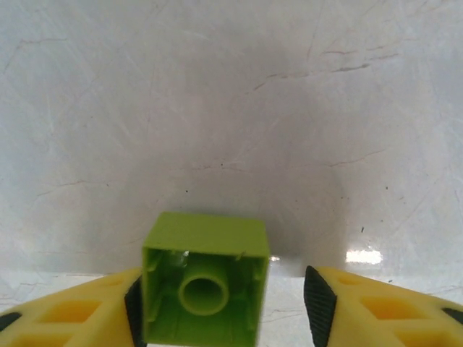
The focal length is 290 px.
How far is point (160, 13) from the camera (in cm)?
7.5
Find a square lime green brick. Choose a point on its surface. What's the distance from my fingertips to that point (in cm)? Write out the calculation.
Where the fingertips would meet: at (229, 281), depth ≈ 9.3 cm
Square lime green brick: at (206, 262), depth ≈ 8.0 cm
Ahead = object depth − fingertip depth = 8.0 − 9.3 = -1.3 cm
Right of the fingertips ≈ -0.7 cm
Down from the fingertips ≈ -1.1 cm
Total distance = √(ahead² + right² + down²) = √((-1.3)² + (-0.7)² + (-1.1)²) = 1.8 cm
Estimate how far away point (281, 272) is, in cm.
9.8
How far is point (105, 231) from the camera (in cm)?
9.5
